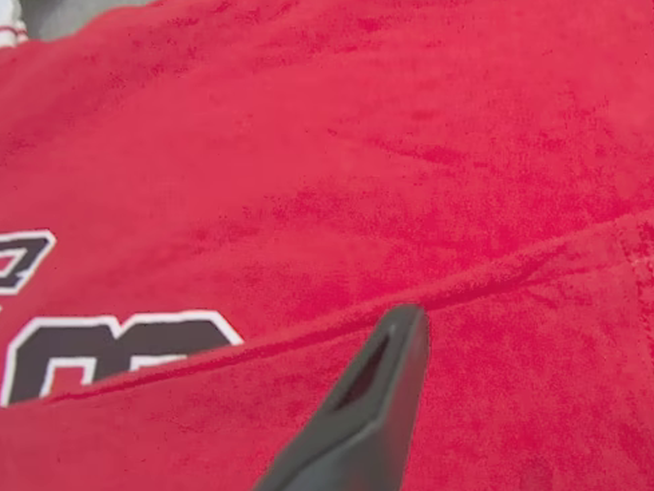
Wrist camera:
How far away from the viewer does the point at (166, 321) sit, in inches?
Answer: 8.7 inches
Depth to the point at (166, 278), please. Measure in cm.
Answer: 22.8 centimeters
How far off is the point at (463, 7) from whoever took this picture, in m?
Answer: 0.229 meters
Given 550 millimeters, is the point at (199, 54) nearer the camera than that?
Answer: Yes
